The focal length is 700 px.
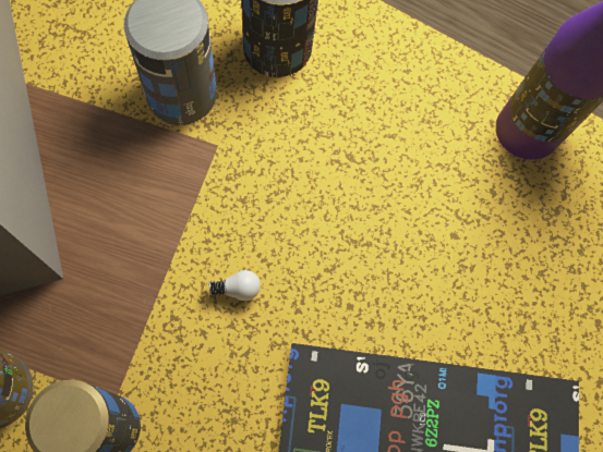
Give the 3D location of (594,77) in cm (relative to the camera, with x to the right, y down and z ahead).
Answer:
(20.8, -10.6, 51.5)

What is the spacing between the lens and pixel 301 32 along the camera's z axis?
1.958 ft

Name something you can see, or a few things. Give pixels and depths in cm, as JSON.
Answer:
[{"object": "can", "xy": [279, 3], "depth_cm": 54.9}, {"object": "bulb", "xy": [238, 285], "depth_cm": 57.3}]

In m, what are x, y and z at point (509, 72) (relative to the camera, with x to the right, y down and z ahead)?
(0.196, -0.145, 0.676)

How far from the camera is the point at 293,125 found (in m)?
0.647

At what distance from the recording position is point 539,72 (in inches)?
21.91

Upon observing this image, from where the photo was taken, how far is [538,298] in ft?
2.001

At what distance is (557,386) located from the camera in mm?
579

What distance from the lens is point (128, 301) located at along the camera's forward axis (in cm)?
58.8

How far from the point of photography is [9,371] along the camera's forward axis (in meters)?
0.509

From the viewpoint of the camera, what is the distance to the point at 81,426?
1.403ft
